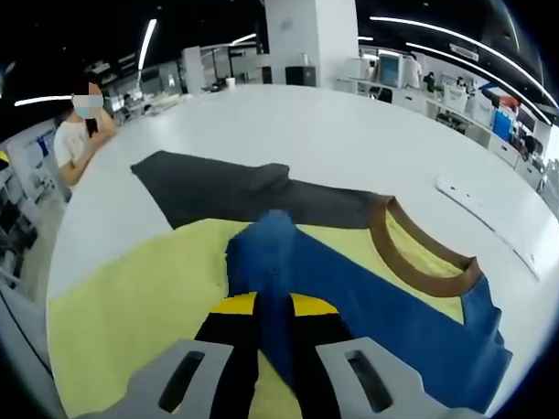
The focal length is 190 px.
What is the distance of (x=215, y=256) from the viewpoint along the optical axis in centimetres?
15.5

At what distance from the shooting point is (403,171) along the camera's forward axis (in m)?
0.250

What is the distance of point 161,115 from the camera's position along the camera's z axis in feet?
2.584

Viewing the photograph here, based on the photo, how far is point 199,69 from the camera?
189.09 inches

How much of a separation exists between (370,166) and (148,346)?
33.2 centimetres

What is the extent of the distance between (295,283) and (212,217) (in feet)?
0.368

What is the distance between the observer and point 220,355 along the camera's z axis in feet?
0.172

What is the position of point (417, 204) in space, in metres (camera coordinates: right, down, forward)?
(0.170, -0.006, 0.195)

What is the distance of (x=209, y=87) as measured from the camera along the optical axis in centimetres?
117.4

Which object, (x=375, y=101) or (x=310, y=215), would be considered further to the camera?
(x=375, y=101)

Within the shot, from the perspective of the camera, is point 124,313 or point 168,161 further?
point 168,161

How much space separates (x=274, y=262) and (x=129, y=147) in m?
0.623

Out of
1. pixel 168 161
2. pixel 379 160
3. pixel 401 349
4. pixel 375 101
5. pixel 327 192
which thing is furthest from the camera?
pixel 375 101

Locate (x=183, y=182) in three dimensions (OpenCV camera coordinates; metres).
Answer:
(-0.139, -0.040, 0.256)

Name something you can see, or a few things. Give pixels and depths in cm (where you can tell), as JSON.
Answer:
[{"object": "long white strip", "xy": [483, 219]}, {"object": "grey template", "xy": [214, 184], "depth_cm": 24.5}, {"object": "brown collar", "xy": [423, 257], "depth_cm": 13.8}, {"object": "blue sleeve", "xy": [269, 251], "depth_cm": 14.9}]

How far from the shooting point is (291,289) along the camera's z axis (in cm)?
12.8

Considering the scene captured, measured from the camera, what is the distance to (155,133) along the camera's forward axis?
523 millimetres

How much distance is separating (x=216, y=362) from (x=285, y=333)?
0.206ft
